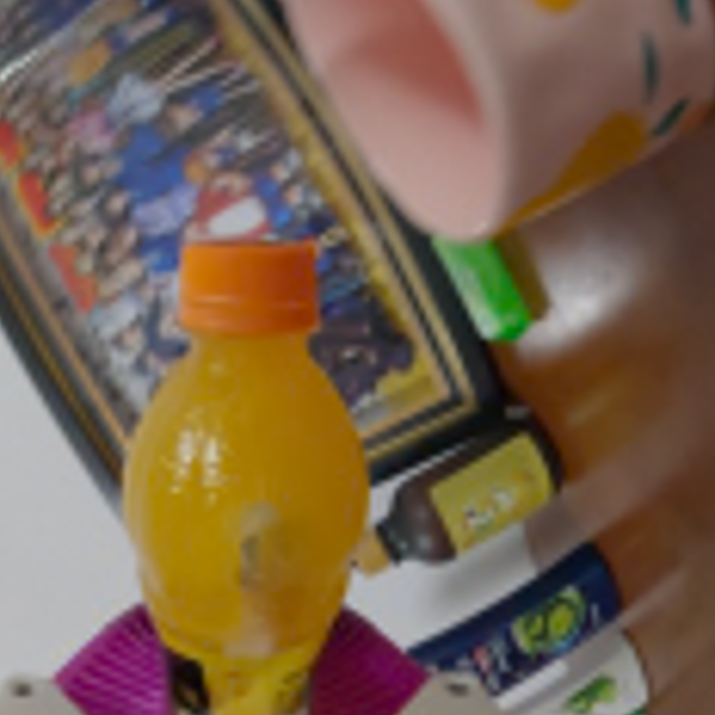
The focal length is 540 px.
Locate a pink cup with one point. Answer 'none' if you can't see it.

x=520, y=40

